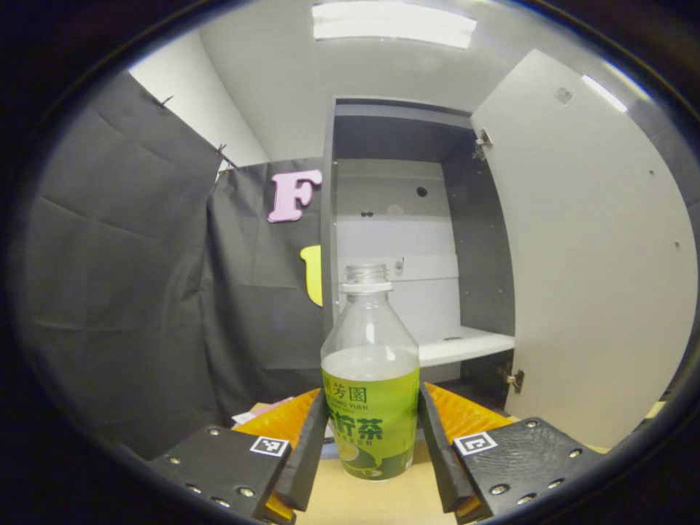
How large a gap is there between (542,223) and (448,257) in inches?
15.45

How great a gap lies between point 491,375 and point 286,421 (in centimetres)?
55.4

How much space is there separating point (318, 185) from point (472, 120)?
0.946 meters

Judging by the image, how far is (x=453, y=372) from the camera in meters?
0.584

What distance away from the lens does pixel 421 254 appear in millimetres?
676

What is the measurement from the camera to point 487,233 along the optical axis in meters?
0.487

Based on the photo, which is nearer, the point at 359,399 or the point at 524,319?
the point at 359,399

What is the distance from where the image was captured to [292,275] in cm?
106.3

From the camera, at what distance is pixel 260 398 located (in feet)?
2.850

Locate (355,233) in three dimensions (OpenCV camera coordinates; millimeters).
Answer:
(16, -96, 678)

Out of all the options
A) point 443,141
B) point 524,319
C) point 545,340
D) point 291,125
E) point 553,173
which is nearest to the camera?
point 553,173

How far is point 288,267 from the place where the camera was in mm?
1074

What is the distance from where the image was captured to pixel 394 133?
1.781 feet

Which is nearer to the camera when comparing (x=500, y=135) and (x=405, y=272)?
(x=500, y=135)

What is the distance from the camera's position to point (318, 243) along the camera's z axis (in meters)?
1.123

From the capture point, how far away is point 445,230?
0.693 metres

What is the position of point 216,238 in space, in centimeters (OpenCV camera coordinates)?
(-68.2, -14.1, 104.7)

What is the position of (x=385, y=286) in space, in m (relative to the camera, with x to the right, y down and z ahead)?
(0.020, 0.016, 0.128)

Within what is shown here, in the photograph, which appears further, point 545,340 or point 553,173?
point 545,340

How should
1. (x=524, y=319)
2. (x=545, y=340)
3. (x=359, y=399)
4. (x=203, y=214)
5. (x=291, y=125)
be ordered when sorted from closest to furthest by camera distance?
(x=359, y=399), (x=545, y=340), (x=524, y=319), (x=203, y=214), (x=291, y=125)

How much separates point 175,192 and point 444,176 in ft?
3.848

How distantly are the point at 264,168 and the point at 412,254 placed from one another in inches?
45.72

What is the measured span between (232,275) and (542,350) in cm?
116.8
